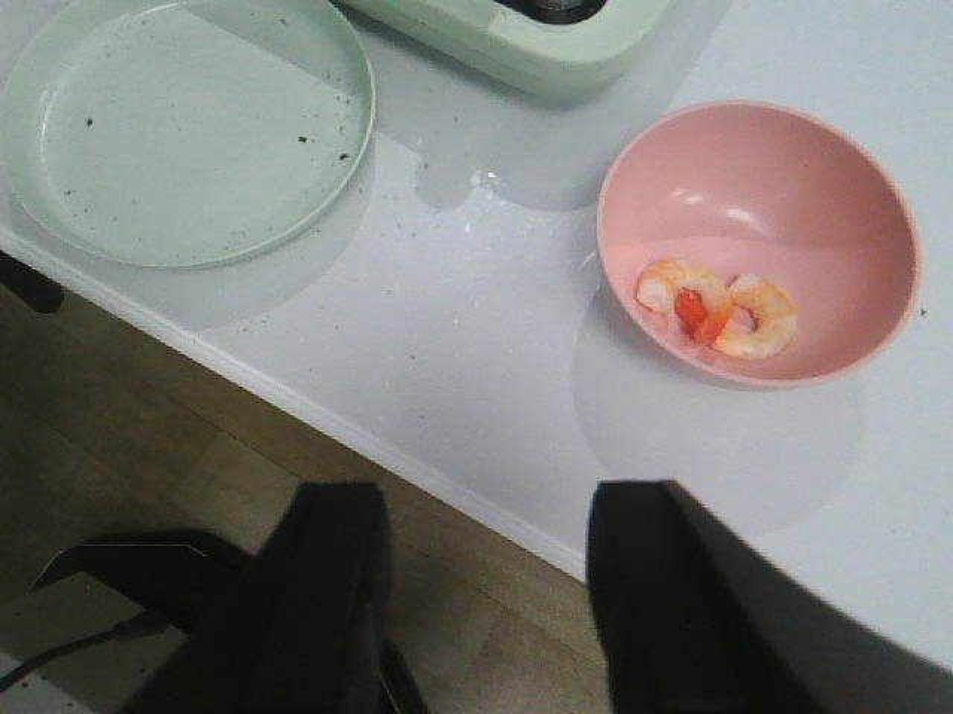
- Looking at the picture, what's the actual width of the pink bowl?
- 132 mm
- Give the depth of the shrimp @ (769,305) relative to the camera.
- 345 mm
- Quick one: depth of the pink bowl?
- 358 mm
